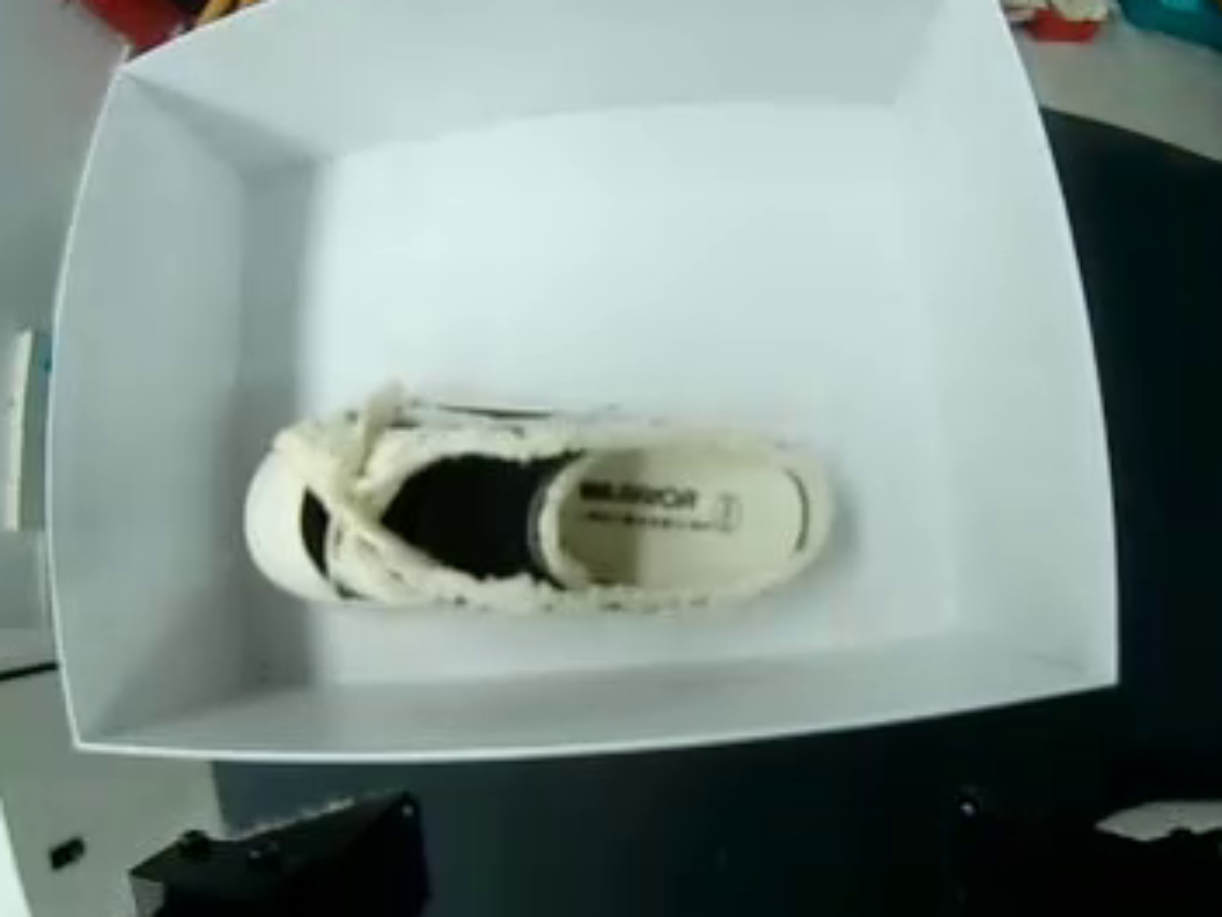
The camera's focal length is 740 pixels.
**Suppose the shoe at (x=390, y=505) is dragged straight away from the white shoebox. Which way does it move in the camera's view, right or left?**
left

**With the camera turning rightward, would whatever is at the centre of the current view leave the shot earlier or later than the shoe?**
later

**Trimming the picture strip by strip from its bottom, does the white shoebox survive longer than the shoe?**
yes

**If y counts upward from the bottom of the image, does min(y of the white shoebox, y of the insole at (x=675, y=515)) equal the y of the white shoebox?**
no

